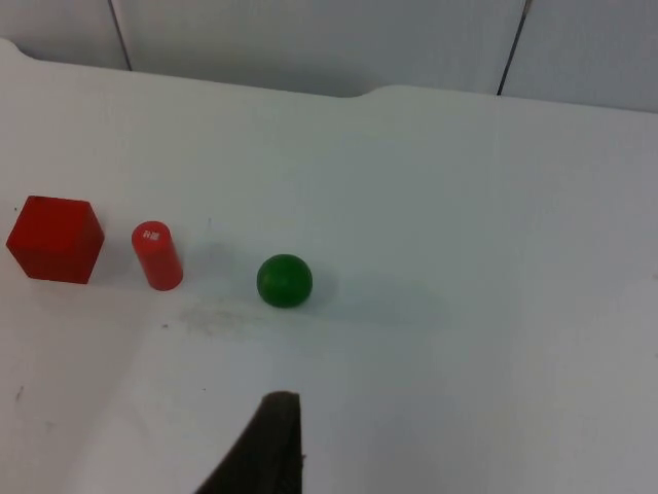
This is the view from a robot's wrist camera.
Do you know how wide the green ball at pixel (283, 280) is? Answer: The breadth of the green ball at pixel (283, 280) is about 4.4 centimeters.
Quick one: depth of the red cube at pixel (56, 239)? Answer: In this image, the depth of the red cube at pixel (56, 239) is roughly 48.4 centimeters.
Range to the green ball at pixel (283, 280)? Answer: The estimated depth of the green ball at pixel (283, 280) from the camera is 48.7 centimeters.
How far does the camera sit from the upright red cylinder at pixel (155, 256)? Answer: The upright red cylinder at pixel (155, 256) has a depth from the camera of 47.7 centimeters.
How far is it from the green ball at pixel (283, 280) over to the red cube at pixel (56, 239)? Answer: A string stretched from the green ball at pixel (283, 280) to the red cube at pixel (56, 239) would measure 17.6 centimeters.
